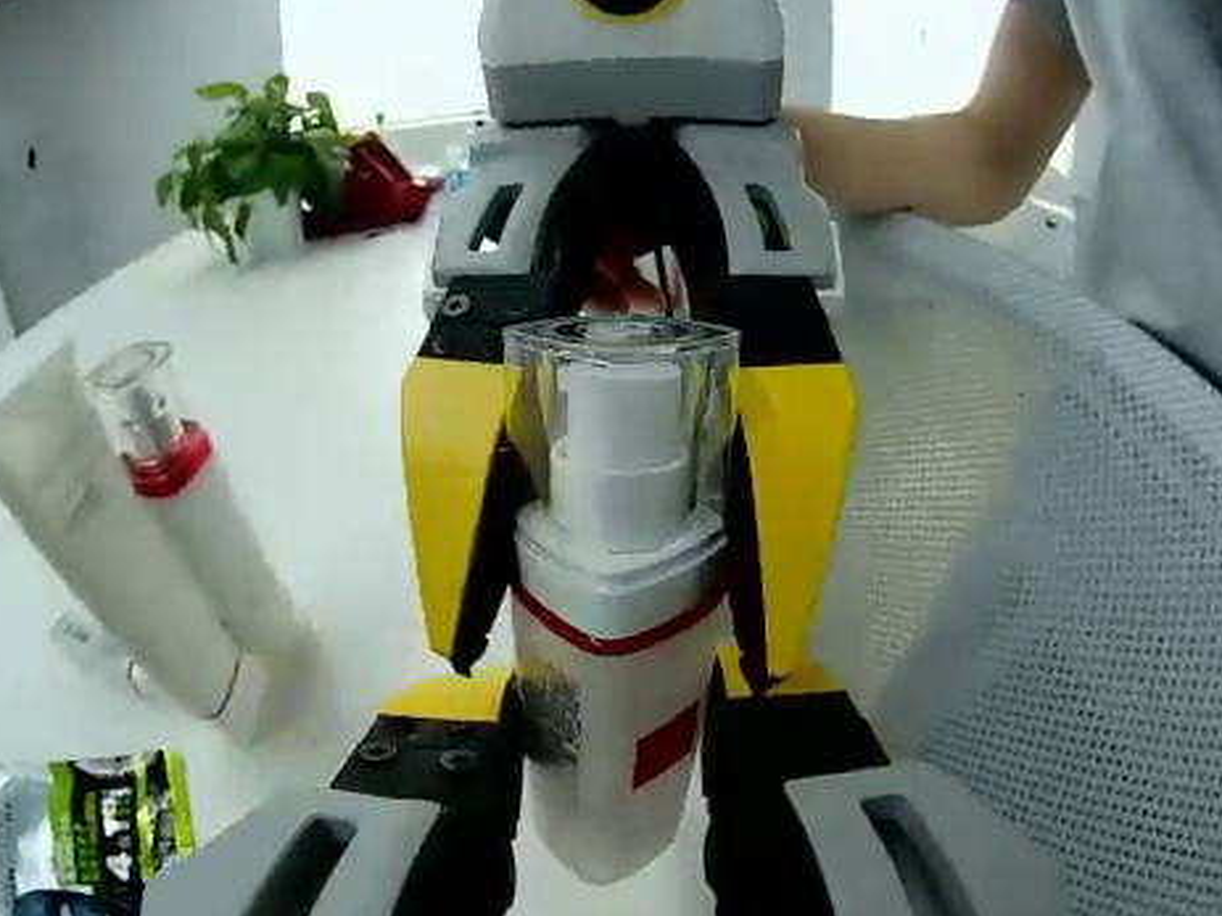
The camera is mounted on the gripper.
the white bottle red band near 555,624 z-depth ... 7.5 cm.
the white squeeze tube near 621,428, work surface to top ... 20.4 cm.
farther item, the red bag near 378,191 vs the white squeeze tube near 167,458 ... The red bag.
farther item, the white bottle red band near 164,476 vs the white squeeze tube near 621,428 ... The white bottle red band.
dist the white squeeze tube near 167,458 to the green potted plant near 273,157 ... 81.1 cm.
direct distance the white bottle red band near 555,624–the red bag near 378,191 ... 105.2 cm.
